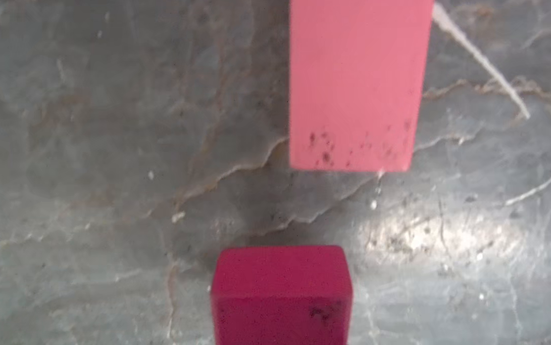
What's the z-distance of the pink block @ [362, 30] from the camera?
7.0 cm

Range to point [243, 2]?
8.3 cm

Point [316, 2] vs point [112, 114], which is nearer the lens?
point [316, 2]

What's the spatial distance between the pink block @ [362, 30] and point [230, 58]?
3.5 cm

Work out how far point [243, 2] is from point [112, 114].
4.6 cm

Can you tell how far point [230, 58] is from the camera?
8.8 cm

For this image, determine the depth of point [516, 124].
8.7 cm

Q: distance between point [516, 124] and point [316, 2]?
6.1 cm

